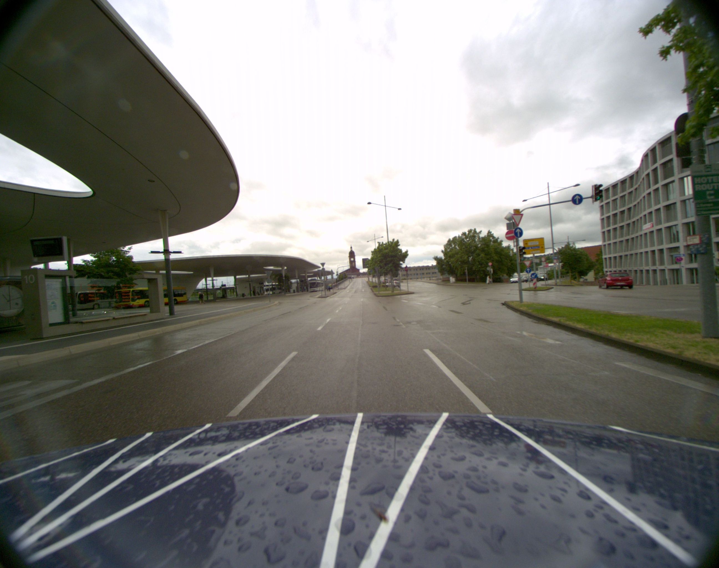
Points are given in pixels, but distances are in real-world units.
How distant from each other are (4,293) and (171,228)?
9697 millimetres

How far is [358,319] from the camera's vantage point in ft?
40.6

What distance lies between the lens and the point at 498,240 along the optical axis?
62131 millimetres

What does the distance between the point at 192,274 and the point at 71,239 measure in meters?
47.5

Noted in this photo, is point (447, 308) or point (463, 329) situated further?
point (447, 308)

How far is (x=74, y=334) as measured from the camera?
9.95m

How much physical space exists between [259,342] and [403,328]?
4979 millimetres

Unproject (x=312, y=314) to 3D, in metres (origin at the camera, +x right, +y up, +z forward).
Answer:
(-2.89, -1.65, 15.17)

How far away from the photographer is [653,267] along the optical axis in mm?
47728

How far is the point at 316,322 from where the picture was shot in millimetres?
11515

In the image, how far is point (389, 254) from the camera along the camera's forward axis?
31.8m

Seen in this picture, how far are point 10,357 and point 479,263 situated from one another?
58.1 metres

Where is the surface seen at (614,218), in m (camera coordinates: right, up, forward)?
(65.05, 17.48, 64.68)

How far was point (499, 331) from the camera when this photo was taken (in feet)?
27.0

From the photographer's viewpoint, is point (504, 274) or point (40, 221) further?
point (504, 274)

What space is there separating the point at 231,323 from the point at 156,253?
911 cm

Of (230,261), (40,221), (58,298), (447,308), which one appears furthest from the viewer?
(230,261)

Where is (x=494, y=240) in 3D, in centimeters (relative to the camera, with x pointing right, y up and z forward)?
(3277, 1126, 6186)

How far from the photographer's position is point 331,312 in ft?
51.0

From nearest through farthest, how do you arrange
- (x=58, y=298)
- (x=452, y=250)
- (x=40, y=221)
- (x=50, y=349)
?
(x=50, y=349), (x=58, y=298), (x=40, y=221), (x=452, y=250)

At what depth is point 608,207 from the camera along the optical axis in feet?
220

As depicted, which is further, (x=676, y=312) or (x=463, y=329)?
(x=676, y=312)

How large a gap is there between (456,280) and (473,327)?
2046 inches
